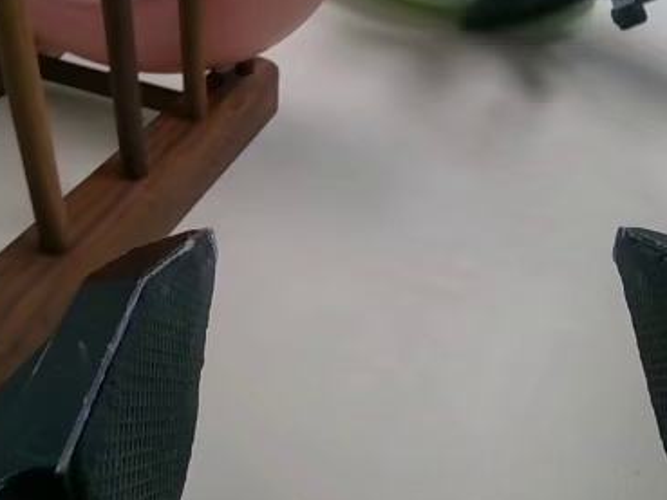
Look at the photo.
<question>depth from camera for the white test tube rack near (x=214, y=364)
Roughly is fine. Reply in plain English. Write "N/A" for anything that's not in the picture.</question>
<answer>N/A</answer>
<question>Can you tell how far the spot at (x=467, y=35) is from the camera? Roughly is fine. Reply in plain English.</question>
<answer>The depth of the spot at (x=467, y=35) is 0.35m.</answer>
